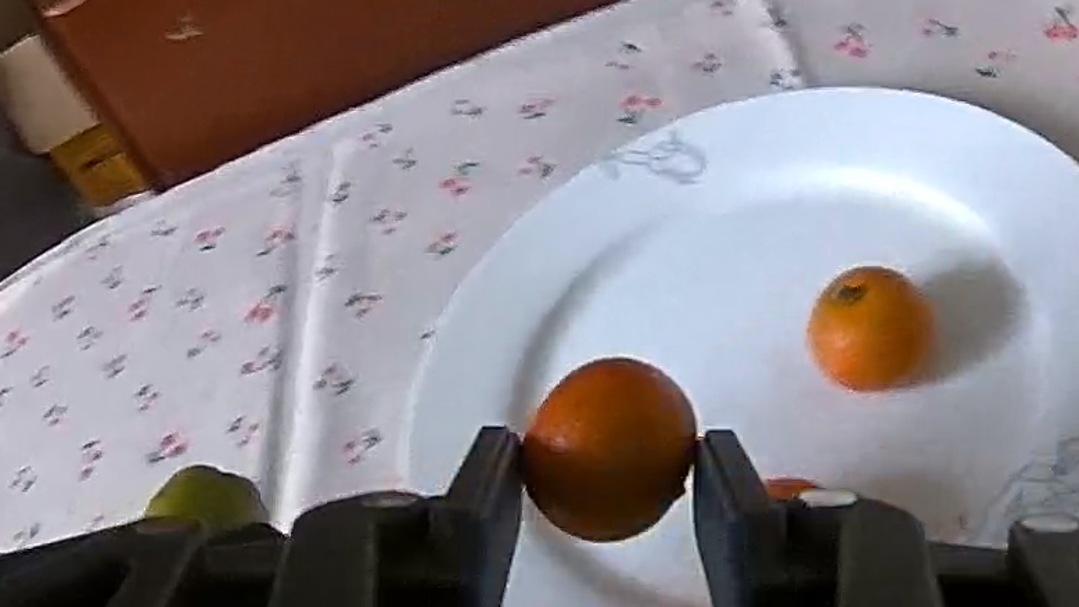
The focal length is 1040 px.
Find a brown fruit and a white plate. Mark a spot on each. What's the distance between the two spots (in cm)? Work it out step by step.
Brown fruit: at (611, 433), depth ≈ 13.7 cm
White plate: at (687, 251), depth ≈ 31.3 cm
Offset in the image plane ≈ 3.0 cm
Depth offset = 31.3 - 13.7 = 17.6 cm
Total distance = √(offset in the image plane² + depth offset²) = √(3.0² + 17.6²) = 17.9 cm
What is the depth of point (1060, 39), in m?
0.327
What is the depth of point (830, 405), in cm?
25.7
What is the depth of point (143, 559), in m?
0.081
